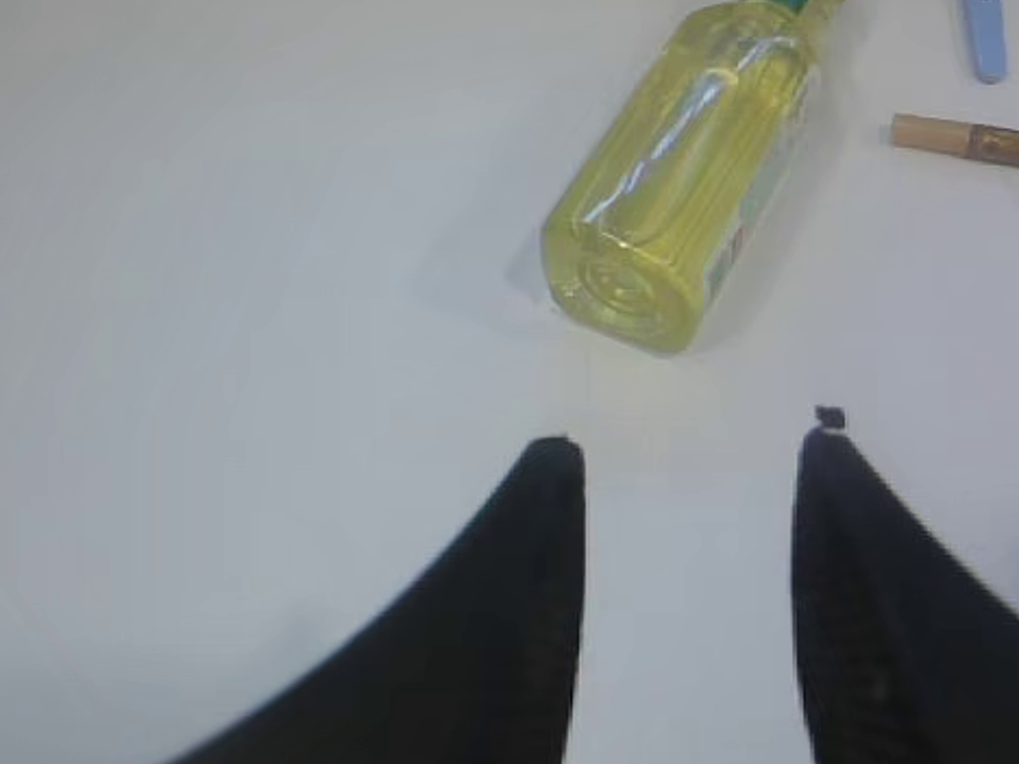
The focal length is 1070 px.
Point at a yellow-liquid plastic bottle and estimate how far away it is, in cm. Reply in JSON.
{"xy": [647, 231], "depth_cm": 36.0}
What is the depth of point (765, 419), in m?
0.38
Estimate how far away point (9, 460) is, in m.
0.37
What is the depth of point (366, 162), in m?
0.45
